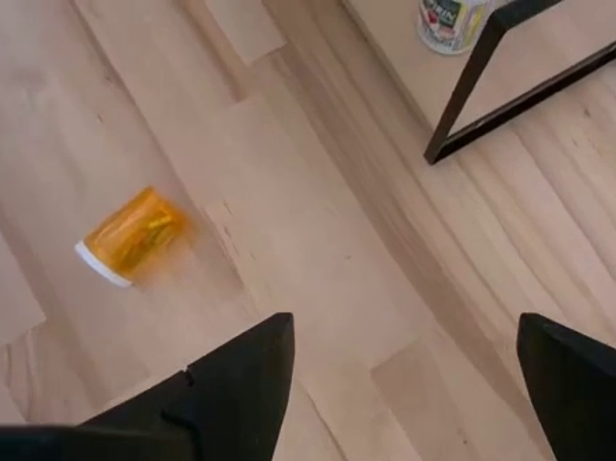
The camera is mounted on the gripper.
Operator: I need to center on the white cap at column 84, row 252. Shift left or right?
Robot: left
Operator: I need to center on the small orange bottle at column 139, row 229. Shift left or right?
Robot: left
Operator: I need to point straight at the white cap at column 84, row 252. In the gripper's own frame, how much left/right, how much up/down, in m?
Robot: 0.206 meters to the left and 0.051 meters down
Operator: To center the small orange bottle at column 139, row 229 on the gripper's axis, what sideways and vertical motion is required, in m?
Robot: 0.175 meters to the left and 0.042 meters down
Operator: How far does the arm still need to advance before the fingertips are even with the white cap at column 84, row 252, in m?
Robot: 0.191 meters
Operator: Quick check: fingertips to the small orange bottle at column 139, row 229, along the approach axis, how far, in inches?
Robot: 8.3 inches
